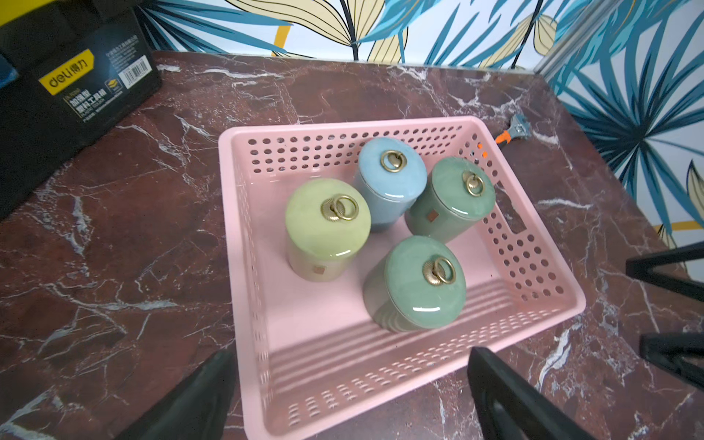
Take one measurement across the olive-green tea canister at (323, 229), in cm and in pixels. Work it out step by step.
True size ≈ 7.4 cm
Opposite edges: (286, 229), (369, 229)
Apparent size = 369 − 286 = 83 px
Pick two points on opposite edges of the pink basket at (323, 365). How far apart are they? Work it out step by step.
True size ≈ 26.3 cm
Opposite edges: (392, 120), (416, 387)
Apparent size = √((416 − 392)² + (387 − 120)²) = 268 px
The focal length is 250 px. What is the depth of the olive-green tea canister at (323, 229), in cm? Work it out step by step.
Depth = focal length × true size ÷ apparent size = 250 × 7.4 ÷ 83 = 22.3 cm
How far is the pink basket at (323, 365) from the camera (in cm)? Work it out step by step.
Depth = focal length × true size ÷ apparent size = 250 × 26.3 ÷ 268 = 24.5 cm
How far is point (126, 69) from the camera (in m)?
0.293
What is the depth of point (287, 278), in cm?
28.0
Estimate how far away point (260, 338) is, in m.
0.213
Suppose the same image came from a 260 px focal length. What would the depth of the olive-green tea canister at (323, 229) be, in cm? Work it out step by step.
Depth = focal length × true size ÷ apparent size = 260 × 7.4 ÷ 83 = 23.2 cm
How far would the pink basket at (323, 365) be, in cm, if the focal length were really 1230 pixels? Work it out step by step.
Depth = focal length × true size ÷ apparent size = 1230 × 26.3 ÷ 268 = 120.7 cm
